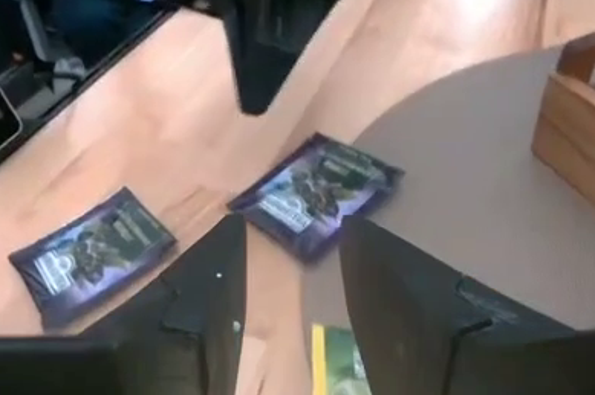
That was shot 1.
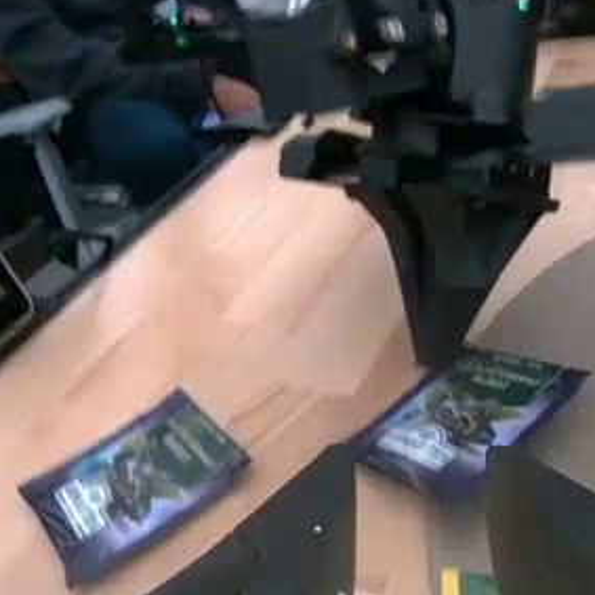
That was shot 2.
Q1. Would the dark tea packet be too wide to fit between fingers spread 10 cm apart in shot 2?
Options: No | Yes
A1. No

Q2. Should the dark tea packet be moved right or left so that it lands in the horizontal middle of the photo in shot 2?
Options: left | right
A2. right

